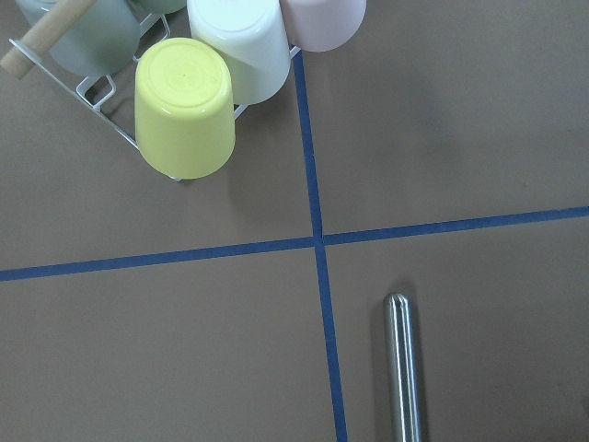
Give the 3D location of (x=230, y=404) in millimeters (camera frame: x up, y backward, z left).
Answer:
(-166, -393, 59)

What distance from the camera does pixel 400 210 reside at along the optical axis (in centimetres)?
41.1

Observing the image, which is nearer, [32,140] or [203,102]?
[203,102]

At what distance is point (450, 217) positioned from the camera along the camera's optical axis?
41.0 cm

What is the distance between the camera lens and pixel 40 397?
392 mm

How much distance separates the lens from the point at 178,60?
0.261m

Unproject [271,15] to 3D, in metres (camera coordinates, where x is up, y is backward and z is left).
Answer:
(0.132, -0.270, 0.015)

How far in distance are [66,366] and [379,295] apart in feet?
0.978

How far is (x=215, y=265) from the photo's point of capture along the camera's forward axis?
40.5cm

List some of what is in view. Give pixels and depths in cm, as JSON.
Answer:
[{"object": "steel muddler", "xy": [401, 369], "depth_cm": 38.2}]

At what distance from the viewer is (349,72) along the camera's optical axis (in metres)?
0.423

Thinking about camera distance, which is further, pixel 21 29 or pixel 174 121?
pixel 21 29

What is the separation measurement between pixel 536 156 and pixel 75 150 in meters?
0.447

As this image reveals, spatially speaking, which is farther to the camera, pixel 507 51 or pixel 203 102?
pixel 507 51

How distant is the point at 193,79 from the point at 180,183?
0.166 meters

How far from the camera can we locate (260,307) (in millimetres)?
401

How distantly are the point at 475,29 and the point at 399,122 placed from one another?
0.410ft

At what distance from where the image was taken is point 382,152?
1.365 ft
